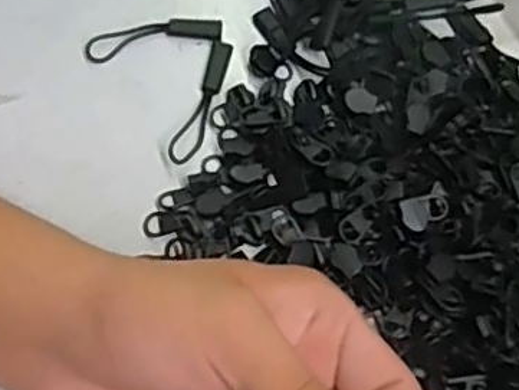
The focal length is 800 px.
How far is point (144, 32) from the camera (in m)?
0.350
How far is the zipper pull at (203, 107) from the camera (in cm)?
34.1
